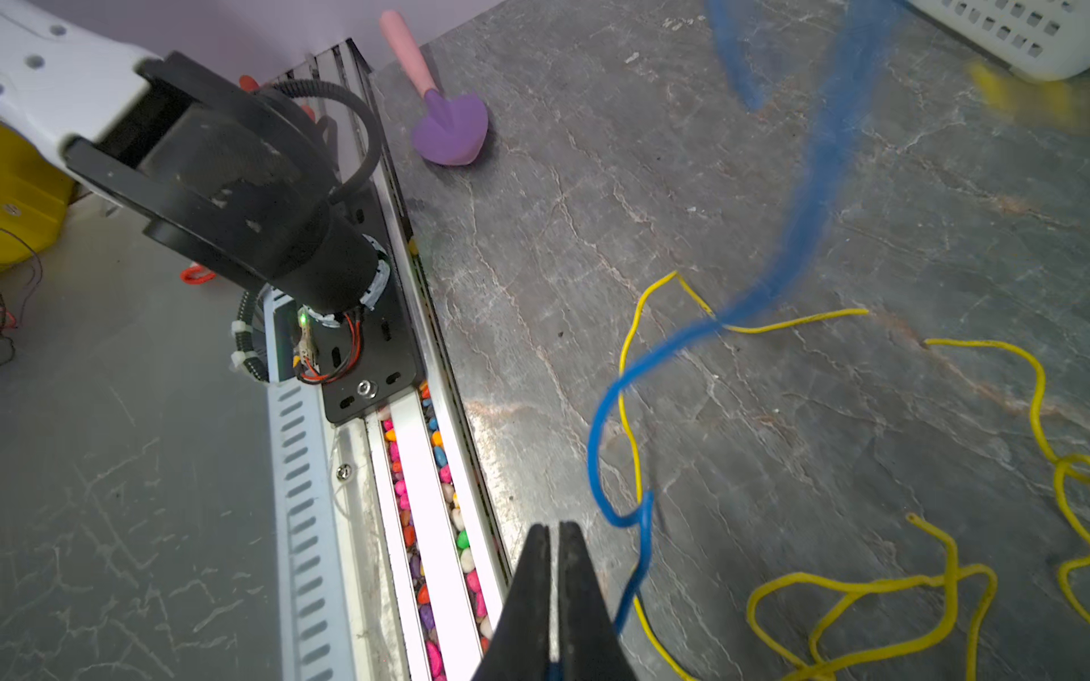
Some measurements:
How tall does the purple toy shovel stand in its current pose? About 2.9cm.
